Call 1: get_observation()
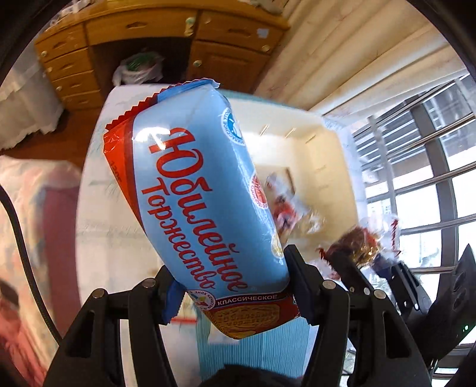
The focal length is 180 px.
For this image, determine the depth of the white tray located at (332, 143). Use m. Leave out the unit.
0.307
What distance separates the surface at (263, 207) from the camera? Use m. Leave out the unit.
0.078
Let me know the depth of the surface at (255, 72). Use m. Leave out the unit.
0.703
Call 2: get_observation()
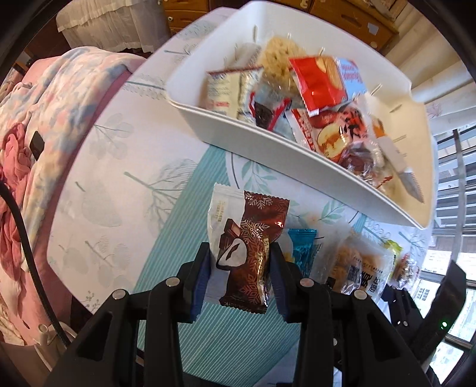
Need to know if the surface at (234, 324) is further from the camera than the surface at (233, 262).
yes
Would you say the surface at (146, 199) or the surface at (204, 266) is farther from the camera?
surface at (146, 199)
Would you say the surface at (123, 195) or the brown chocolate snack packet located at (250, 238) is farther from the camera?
surface at (123, 195)
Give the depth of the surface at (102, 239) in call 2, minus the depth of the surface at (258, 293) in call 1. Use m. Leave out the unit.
0.100
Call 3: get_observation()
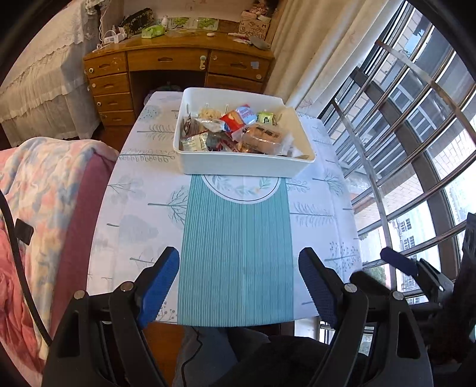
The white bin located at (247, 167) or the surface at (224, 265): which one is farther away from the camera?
white bin located at (247, 167)
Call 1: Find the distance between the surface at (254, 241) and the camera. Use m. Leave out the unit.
0.079
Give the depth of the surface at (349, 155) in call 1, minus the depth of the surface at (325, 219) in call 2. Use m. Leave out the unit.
0.224
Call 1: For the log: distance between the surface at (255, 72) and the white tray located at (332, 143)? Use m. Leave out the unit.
0.637
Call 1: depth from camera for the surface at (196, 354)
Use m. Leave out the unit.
0.226
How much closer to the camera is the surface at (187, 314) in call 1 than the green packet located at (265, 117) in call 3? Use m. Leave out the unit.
0.248
